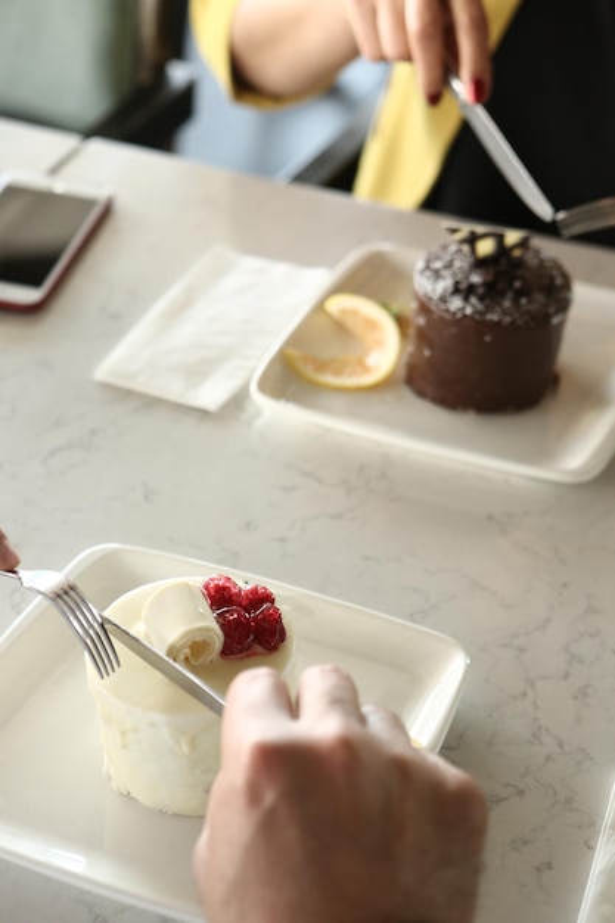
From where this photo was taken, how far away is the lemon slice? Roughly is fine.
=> 103 cm
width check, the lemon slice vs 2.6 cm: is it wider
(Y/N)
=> Y
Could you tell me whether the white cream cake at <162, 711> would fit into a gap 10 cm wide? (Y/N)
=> Y
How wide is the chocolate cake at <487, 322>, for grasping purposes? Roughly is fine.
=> 7 cm
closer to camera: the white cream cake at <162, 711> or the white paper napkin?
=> the white cream cake
